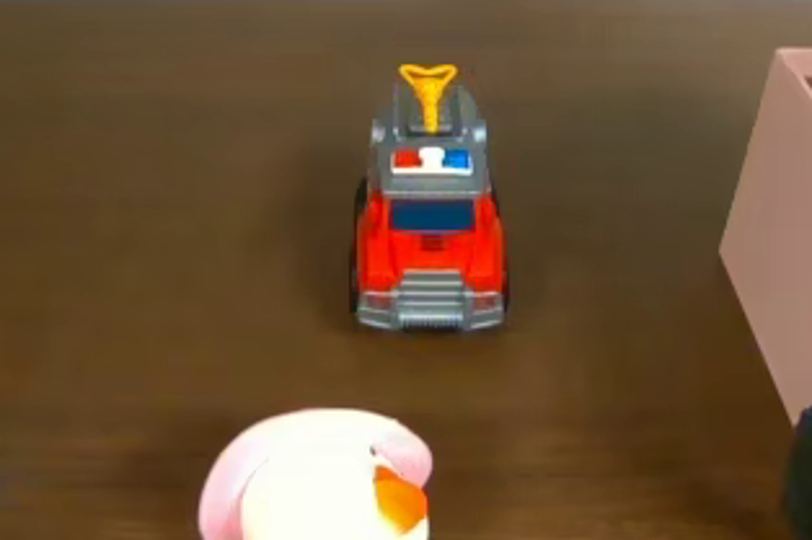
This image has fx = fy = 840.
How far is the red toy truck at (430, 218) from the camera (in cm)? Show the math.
Physical span ≈ 10.9 cm
Endpoints: (430, 65), (430, 326)
Span in the image = 326 − 65 = 261 px
Depth = focal length × physical span / span in the image = 840 × 10.9 / 261 = 35.1 cm
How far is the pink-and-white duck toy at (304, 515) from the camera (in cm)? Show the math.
Physical span ≈ 6.9 cm
Endpoints: (197, 515), (427, 515)
Span in the image = 427 − 197 = 230 px
Depth = focal length × physical span / span in the image = 840 × 6.9 / 230 = 25.2 cm
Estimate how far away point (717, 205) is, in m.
0.412
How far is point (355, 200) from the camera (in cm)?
41.5
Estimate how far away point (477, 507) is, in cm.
27.8
